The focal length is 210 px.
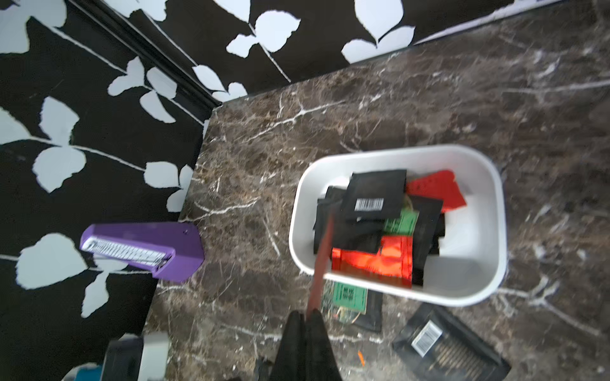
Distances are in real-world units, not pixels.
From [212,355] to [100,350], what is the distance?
0.309 metres

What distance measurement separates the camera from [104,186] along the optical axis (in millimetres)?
489

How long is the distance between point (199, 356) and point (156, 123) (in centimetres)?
53.2

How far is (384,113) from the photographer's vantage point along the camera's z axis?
37.3 centimetres

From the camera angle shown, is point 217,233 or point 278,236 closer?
point 278,236

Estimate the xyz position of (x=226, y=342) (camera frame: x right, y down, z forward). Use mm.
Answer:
(-140, 254, 395)

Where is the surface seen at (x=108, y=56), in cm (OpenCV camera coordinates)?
(-44.0, -29.6, 48.7)

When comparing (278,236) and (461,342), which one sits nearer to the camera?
(461,342)

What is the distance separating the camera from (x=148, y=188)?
56.2cm

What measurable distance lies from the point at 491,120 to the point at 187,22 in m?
0.592

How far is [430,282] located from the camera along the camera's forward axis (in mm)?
259

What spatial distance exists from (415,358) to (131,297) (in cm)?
62.9

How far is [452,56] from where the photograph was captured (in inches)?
13.52

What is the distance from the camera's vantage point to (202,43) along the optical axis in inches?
19.73

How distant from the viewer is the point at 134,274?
1.765 ft

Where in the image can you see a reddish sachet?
(322, 250)

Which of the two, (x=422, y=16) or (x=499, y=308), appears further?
(x=422, y=16)

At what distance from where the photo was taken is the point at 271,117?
51.8cm
